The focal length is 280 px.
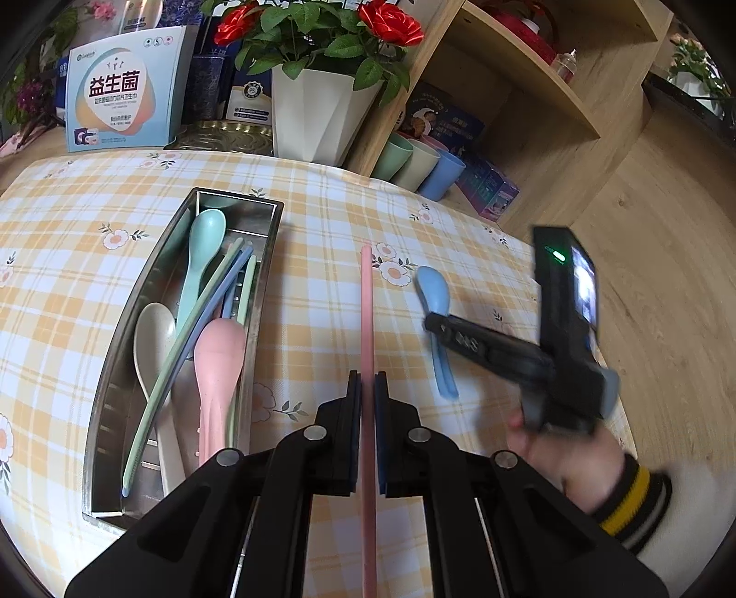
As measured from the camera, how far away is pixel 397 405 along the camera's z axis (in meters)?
0.098

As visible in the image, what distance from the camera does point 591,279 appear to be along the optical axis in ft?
0.500

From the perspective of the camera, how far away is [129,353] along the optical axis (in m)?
0.132

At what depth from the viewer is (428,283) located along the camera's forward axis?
29.8 centimetres

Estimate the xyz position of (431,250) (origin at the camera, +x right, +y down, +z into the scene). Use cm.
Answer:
(9.3, -7.9, 39.0)

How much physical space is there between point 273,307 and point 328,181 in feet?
0.766

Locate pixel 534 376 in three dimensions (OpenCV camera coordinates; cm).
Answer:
(9.3, 4.0, 13.4)

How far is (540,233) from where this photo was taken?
15.0 centimetres

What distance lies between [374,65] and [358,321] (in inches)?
11.63

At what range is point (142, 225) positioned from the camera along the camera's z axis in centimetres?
21.9

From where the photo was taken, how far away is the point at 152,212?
234 millimetres

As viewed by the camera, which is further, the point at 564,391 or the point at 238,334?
the point at 238,334

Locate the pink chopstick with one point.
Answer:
(366,317)

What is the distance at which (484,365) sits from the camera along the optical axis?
158 mm

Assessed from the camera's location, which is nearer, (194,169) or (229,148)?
(194,169)

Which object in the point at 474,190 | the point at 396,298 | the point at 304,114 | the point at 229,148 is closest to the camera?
the point at 396,298

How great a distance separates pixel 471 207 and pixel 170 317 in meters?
0.690

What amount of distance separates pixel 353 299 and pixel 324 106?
27.7cm
